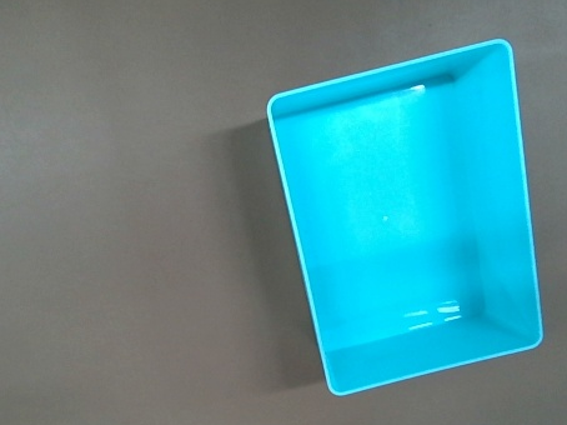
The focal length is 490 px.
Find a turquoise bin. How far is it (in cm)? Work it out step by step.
Pixel: (402, 165)
Edges: (296, 244), (527, 193)
Size in the image = √((527 - 296)² + (244 - 193)²) = 237 px
True size ≈ 25.2 cm
Depth = focal length · true size / size in the image = 490 · 25.2 / 237 = 52.1 cm
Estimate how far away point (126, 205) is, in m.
0.58
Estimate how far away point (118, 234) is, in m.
0.58
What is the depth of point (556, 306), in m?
0.62
